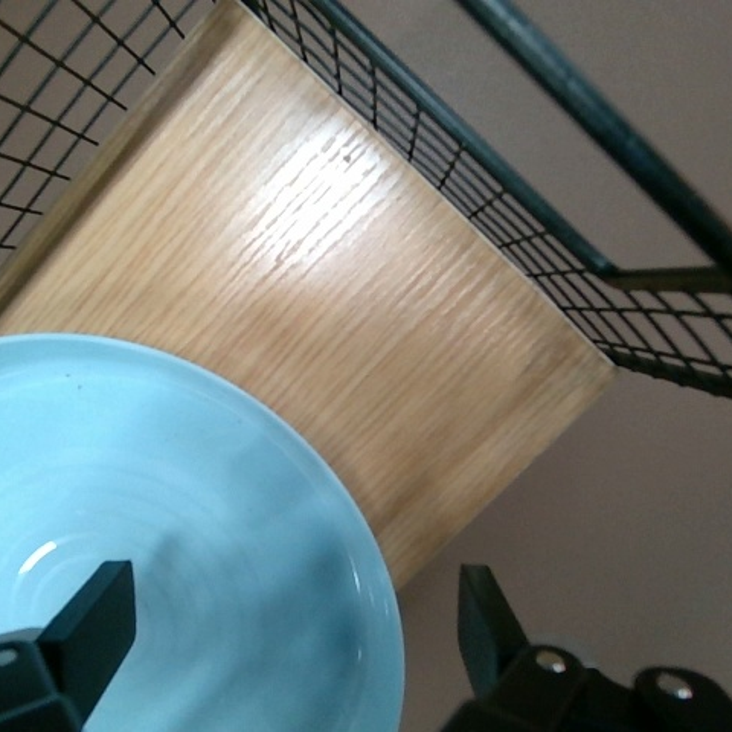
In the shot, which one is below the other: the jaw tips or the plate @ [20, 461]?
In the shot, the jaw tips are below the plate @ [20, 461].
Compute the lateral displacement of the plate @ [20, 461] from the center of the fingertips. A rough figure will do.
I'd say 9 centimeters to the left.
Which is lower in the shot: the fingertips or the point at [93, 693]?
In the shot, the point at [93, 693] appears lower than the fingertips.
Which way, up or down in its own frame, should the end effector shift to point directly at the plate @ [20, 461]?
It's up in the gripper's frame.
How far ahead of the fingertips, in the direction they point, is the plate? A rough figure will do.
Approx. 2 centimeters.
